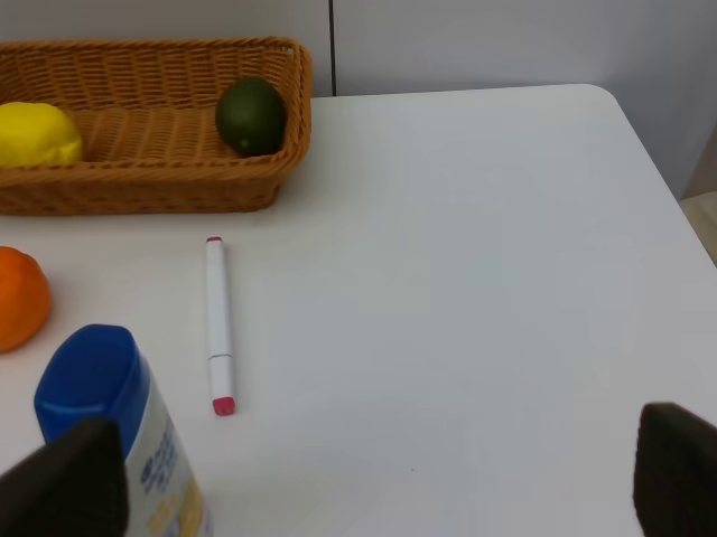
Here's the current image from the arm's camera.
<question>Determine whether the orange @ [26, 299] must move left or right to become horizontally centred in the image.</question>
<answer>Right</answer>
<question>If the orange @ [26, 299] is the reference, is the white blue-capped bottle @ [98, 375] closer to the camera or farther away?</question>
<answer>Closer</answer>
<question>Does the hand show up to the left of the white blue-capped bottle @ [98, 375] in the frame? Return a boolean.</question>
<answer>False</answer>
